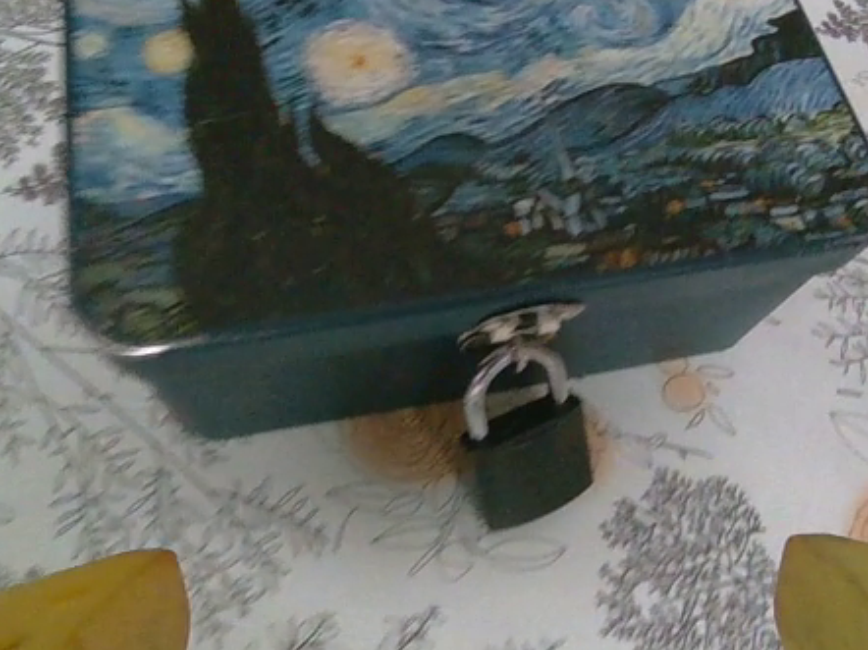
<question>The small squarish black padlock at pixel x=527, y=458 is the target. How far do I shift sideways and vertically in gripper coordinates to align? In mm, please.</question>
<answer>right 13 millimeters and down 44 millimeters</answer>
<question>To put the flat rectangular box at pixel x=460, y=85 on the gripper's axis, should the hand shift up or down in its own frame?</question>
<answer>up</answer>
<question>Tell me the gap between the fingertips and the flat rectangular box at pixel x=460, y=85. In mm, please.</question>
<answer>111 millimeters</answer>
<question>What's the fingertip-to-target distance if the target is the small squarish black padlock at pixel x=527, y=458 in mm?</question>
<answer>94 millimeters</answer>
